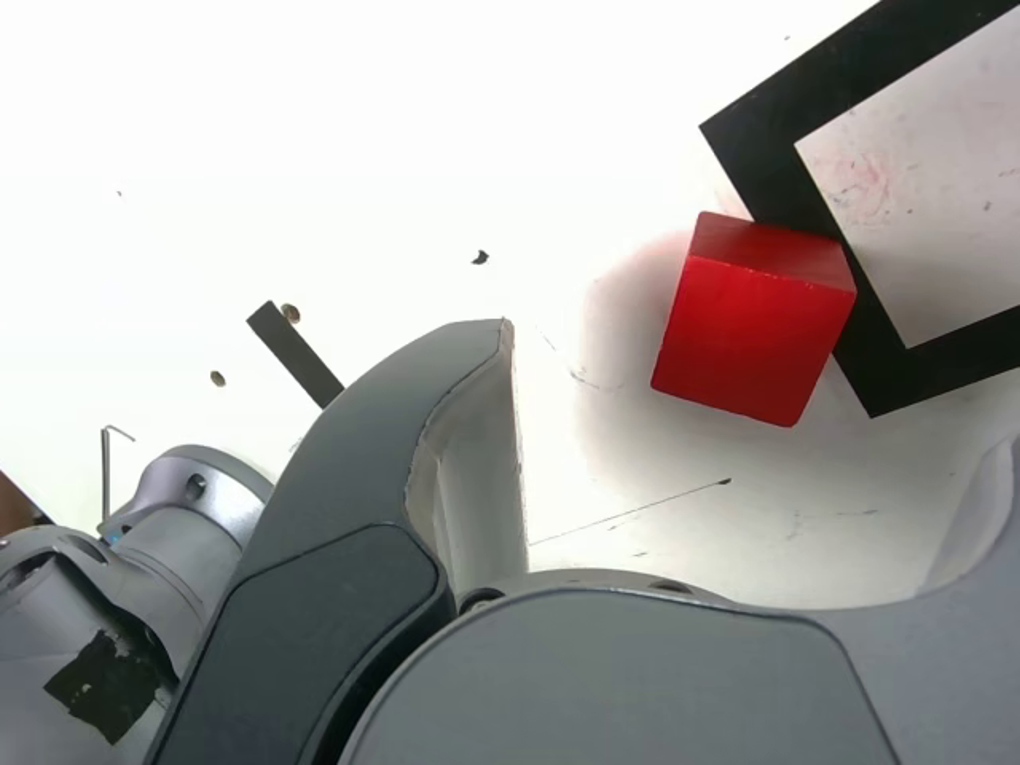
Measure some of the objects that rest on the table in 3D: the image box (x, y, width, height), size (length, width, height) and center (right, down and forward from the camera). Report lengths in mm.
- red cube: [652, 212, 204, 215], [40, 39, 42], [65, -21, 172] mm

